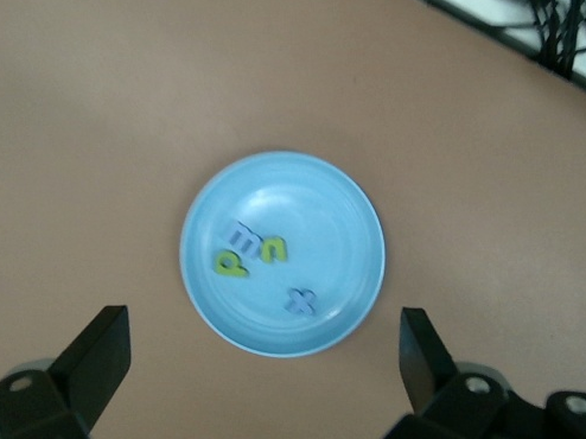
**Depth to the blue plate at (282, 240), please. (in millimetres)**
approximately 466 mm

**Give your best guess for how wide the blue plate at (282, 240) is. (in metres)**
approximately 0.199 m

